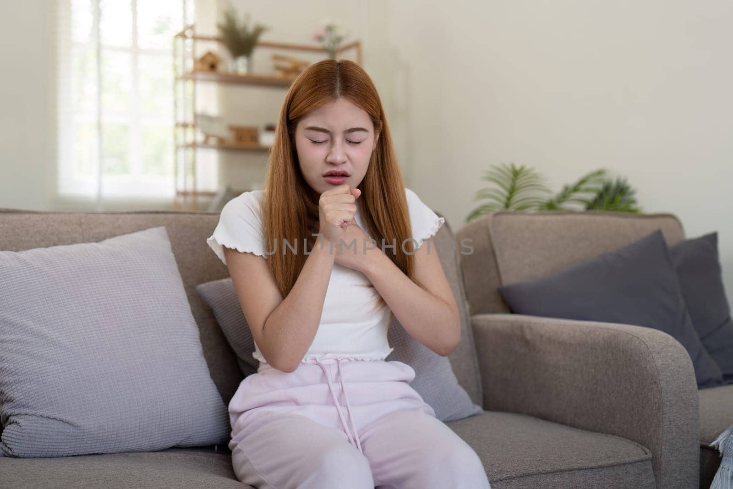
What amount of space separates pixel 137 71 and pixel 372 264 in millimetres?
4279

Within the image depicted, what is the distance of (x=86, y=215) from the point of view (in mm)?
1572

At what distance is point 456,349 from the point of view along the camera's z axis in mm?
1776

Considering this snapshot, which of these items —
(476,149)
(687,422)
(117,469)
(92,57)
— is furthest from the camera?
(92,57)

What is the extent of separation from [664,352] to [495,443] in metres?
0.38

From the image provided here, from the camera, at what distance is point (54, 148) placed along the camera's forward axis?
4855 mm

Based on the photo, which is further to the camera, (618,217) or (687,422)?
(618,217)

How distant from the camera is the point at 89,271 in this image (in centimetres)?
135

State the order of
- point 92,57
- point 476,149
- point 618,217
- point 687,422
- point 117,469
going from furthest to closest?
point 92,57 > point 476,149 > point 618,217 > point 687,422 > point 117,469

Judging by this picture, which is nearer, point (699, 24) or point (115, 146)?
point (699, 24)

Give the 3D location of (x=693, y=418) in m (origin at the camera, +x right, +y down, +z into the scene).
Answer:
(0.63, 0.33, 1.39)

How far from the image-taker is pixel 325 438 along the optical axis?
1.11 metres

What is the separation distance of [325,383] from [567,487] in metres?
0.47

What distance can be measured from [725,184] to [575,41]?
1036 mm

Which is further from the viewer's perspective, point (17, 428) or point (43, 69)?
point (43, 69)

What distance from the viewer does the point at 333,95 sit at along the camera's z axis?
1353mm

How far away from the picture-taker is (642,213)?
241cm

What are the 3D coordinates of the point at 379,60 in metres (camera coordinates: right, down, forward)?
(0.09, -1.33, 5.24)

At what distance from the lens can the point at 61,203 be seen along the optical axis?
4.86 meters

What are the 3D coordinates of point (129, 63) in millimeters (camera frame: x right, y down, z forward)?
(-1661, -1273, 5070)

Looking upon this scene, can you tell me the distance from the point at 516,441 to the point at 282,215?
0.62 metres

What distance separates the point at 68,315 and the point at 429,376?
0.74m

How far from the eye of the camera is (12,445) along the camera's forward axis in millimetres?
1199
